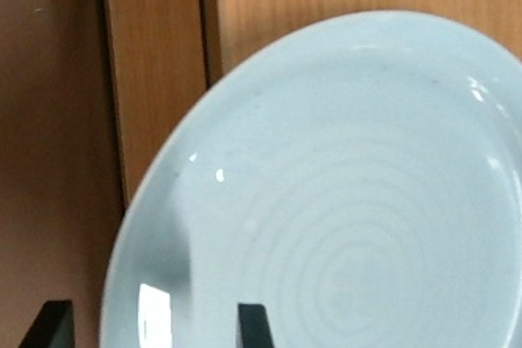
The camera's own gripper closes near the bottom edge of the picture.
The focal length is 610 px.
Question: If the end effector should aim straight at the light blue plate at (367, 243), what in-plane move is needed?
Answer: 7.0 centimeters to the right / 1.1 centimeters up

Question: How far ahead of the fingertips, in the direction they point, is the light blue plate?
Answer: 4.7 centimeters

